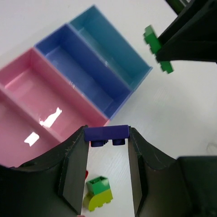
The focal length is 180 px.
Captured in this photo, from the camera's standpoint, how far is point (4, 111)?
296 mm

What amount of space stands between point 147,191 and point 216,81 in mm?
611

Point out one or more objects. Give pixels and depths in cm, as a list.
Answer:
- light blue bin [109, 50]: 39.1 cm
- lime-and-green brick [99, 191]: 30.6 cm
- dark purple brick [107, 133]: 12.6 cm

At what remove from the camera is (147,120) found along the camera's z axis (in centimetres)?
41.4

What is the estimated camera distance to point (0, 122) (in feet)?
0.955

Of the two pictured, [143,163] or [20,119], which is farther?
[20,119]

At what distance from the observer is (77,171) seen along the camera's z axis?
10.5 centimetres

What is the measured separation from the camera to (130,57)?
0.368 m

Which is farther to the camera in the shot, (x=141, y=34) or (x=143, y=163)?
(x=141, y=34)

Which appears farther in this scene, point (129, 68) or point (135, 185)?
point (129, 68)

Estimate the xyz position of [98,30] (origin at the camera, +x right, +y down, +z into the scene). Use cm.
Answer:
(-2.1, -16.3, 37.0)

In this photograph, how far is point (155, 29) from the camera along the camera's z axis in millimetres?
489

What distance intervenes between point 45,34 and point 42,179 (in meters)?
0.358

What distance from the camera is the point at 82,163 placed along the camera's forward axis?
123 millimetres

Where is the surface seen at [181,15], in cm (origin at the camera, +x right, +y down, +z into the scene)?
(9.4, -12.0, 22.4)

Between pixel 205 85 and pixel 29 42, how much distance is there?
49.4 cm

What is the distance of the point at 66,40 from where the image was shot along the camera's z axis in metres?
0.334

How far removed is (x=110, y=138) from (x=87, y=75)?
0.264m
